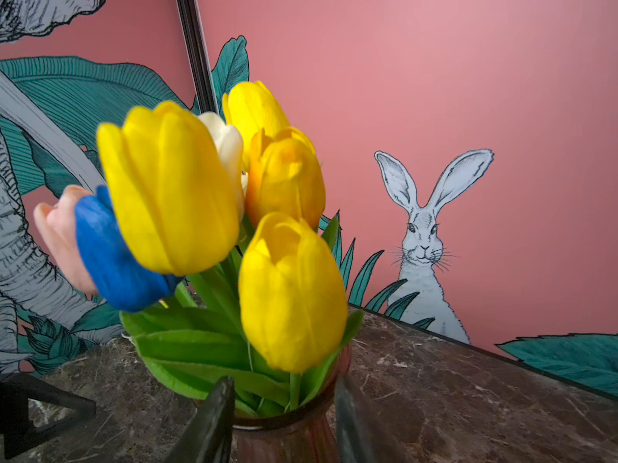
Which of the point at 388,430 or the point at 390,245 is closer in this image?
the point at 388,430

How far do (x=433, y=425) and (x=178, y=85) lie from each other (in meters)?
0.804

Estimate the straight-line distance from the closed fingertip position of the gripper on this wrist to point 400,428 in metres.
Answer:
0.312

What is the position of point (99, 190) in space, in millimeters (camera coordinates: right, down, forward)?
(-70, -13, 80)

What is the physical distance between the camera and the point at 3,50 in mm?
393

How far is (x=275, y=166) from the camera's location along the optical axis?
3.62 inches

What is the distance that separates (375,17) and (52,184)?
642 millimetres

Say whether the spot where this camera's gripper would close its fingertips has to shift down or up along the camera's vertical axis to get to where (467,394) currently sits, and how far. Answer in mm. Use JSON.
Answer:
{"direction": "down", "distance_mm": 149}

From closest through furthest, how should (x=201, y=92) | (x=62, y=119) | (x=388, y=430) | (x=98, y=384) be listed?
1. (x=388, y=430)
2. (x=98, y=384)
3. (x=62, y=119)
4. (x=201, y=92)

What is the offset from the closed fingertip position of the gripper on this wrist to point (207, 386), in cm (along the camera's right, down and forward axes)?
(-3.6, 1.3, 1.8)

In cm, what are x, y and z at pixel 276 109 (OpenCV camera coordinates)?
(-1.7, -5.7, 13.0)

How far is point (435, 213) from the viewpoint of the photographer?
450mm

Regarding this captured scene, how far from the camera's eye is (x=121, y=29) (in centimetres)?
52.6

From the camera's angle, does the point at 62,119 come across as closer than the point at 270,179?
No

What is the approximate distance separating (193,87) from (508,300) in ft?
2.604

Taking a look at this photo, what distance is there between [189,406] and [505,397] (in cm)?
43.1

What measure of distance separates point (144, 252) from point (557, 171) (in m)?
0.455

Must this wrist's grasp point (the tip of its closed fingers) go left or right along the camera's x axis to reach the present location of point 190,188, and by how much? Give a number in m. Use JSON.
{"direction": "left", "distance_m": 0.021}

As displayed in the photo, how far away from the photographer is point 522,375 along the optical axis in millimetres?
385

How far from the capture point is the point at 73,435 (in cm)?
32.8

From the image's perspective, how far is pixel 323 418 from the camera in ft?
0.485

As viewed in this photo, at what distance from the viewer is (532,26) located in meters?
0.332

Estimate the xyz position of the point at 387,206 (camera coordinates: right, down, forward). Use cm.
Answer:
(14.0, -4.1, 49.4)

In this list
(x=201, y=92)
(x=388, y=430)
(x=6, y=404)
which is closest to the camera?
(x=6, y=404)

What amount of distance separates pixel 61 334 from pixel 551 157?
878 millimetres

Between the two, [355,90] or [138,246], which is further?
[355,90]

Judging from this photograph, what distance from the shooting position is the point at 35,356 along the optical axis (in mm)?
460
